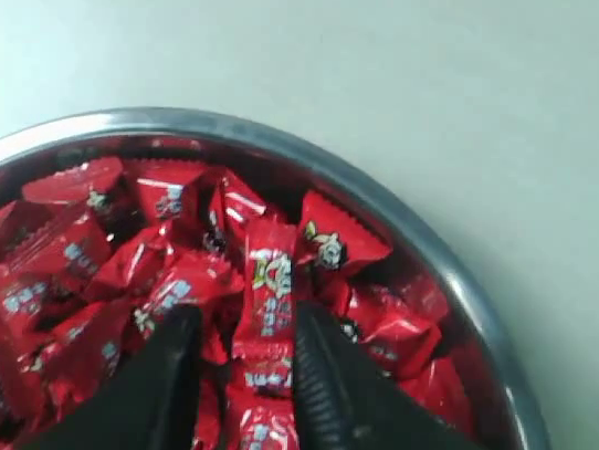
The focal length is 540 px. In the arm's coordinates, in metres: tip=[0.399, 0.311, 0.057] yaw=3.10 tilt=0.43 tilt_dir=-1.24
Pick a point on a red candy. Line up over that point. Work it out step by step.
Red candy: at (344, 247)
Spot straight below the gripper: (268, 310)
Error right in the image ≈ 0.021 m
Error up in the image ≈ 0.019 m
Image right, in the arm's axes = (cos(yaw), sin(yaw)) = (cos(3.10), sin(3.10)) = (-0.999, 0.042)
Image up, in the arm's axes = (-sin(yaw), cos(yaw)) = (-0.042, -0.999)
Move = error right × image right + error up × image up = 0.021 × (-0.999, 0.042) + 0.019 × (-0.042, -0.999) = (-0.022, -0.018) m
New position = tip + move = (0.399, 0.311) + (-0.022, -0.018) = (0.377, 0.293) m
Distance to move = √((-0.022)² + (-0.018)²) = 0.028 m
Lined up to begin with (within 0.02 m)? 0.028 ≥ 0.02, so no
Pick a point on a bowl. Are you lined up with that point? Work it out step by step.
Bowl: at (285, 165)
Spot straight below the gripper: (268, 310)
Error right in the image ≈ 0.004 m
Error up in the image ≈ 0.043 m
Image right, in the arm's axes = (cos(yaw), sin(yaw)) = (cos(3.10), sin(3.10)) = (-0.999, 0.042)
Image up, in the arm's axes = (-sin(yaw), cos(yaw)) = (-0.042, -0.999)
Move = error right × image right + error up × image up = 0.004 × (-0.999, 0.042) + 0.043 × (-0.042, -0.999) = (-0.006, -0.043) m
New position = tip + move = (0.399, 0.311) + (-0.006, -0.043) = (0.393, 0.268) m
Distance to move = √((-0.006)² + (-0.043)²) = 0.043 m
Lined up (within 0.02 m)? 0.043 ≥ 0.02, so no
